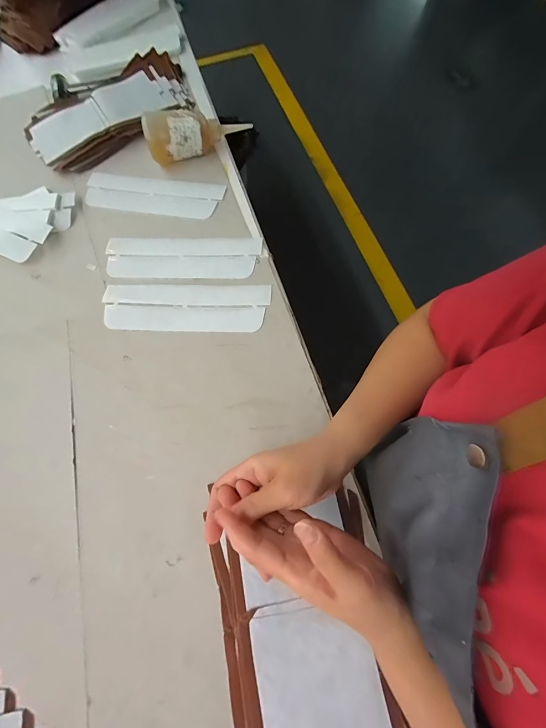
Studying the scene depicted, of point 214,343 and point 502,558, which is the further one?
point 214,343

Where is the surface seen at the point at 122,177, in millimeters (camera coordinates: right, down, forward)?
(-250, -309, 515)

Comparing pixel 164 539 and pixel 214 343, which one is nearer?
pixel 164 539

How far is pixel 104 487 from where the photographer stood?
13.83 inches

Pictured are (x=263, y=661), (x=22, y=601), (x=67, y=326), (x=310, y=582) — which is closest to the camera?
(x=310, y=582)

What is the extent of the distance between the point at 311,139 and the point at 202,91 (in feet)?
4.759

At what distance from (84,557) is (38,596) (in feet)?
0.175

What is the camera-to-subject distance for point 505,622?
0.160 m

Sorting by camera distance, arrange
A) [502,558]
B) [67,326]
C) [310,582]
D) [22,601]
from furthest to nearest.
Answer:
1. [67,326]
2. [22,601]
3. [310,582]
4. [502,558]

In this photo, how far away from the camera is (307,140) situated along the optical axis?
1823 mm

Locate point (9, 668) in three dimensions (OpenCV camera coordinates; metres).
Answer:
(-0.255, 0.294, 0.301)

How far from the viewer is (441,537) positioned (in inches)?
7.58

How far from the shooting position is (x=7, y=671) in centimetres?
29.9

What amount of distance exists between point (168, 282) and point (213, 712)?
467mm

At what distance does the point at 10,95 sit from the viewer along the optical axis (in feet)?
2.013

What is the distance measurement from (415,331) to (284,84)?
2469mm

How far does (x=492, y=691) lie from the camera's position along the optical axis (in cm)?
15.9

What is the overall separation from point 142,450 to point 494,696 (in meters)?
0.344

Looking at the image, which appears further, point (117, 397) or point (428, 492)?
point (117, 397)

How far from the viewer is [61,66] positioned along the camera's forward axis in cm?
61.8

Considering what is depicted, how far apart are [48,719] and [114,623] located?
89 millimetres

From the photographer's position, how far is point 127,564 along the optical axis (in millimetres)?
322

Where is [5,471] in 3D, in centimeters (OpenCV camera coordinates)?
(-30.9, 12.4, 35.9)
